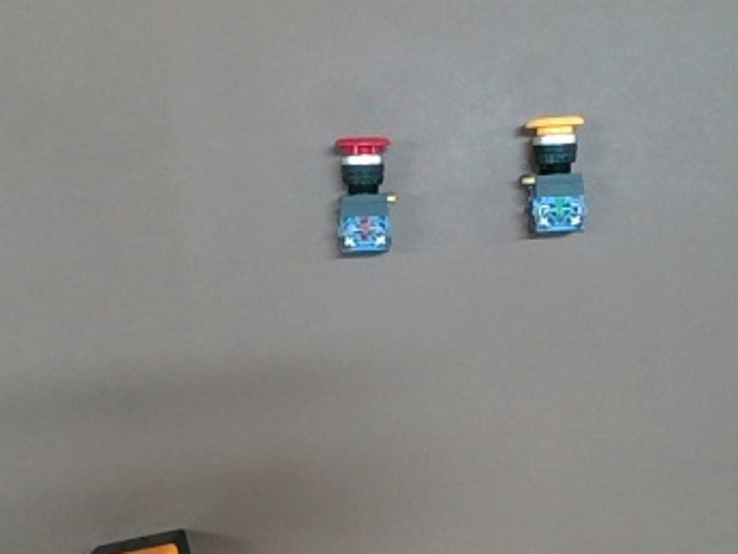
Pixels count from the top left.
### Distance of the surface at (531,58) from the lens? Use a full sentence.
The camera is separated from the surface at (531,58) by 58.6cm.

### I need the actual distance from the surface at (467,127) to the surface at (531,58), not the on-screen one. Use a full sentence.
The distance of the surface at (467,127) from the surface at (531,58) is about 6.3cm.

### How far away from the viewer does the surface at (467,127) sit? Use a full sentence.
The estimated depth of the surface at (467,127) from the camera is 58.8cm.

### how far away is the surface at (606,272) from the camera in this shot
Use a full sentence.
From the lens, the surface at (606,272) is about 59.3cm away.

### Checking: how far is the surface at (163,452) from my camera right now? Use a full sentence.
Along the camera's viewing axis, the surface at (163,452) is 59.9cm out.

